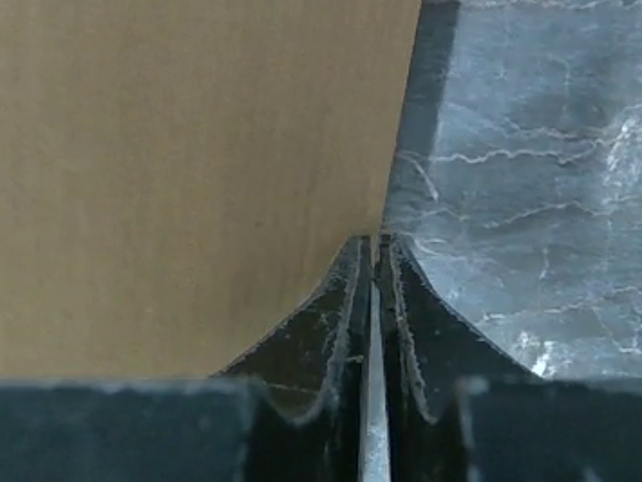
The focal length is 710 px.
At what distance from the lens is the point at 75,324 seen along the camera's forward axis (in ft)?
0.677

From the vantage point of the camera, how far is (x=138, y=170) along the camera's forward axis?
0.187 metres

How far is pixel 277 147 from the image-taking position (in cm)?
17.4

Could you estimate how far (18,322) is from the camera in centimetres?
20.7

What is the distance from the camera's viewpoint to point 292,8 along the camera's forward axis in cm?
16.2

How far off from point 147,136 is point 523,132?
0.094 metres

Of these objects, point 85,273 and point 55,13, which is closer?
point 55,13

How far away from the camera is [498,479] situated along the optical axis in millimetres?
36

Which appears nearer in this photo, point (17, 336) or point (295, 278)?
point (295, 278)

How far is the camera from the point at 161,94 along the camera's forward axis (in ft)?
0.583

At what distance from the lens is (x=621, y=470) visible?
0.035 metres

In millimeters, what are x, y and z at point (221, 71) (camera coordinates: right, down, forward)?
(-24, -42, 172)

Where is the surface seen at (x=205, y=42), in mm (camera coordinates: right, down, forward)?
(-28, -48, 170)

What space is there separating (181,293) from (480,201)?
84mm

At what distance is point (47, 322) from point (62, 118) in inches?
2.30

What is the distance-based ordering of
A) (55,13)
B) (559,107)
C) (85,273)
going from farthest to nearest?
(85,273)
(55,13)
(559,107)

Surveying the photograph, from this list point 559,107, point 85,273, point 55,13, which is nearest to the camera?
point 559,107

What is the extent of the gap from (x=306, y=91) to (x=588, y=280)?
0.265ft

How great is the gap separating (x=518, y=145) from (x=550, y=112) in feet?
0.034

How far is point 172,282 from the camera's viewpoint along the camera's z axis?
0.196 meters

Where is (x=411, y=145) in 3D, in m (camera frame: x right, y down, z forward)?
(0.021, -0.023, 0.166)

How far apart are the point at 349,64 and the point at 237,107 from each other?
0.030 meters

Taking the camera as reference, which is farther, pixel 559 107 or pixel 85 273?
pixel 85 273
